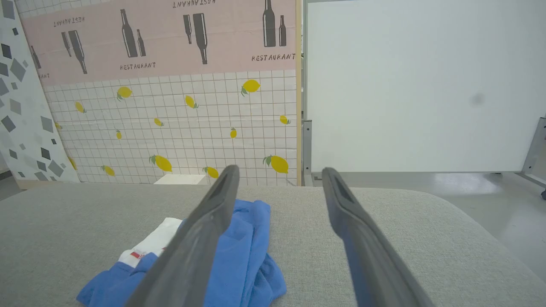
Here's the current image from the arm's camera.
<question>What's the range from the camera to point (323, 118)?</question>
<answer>106.7 centimetres.</answer>
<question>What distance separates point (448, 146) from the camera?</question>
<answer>104.0 centimetres.</answer>
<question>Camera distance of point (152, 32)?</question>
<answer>84.4 centimetres.</answer>
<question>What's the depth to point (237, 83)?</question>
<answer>87.9 centimetres.</answer>
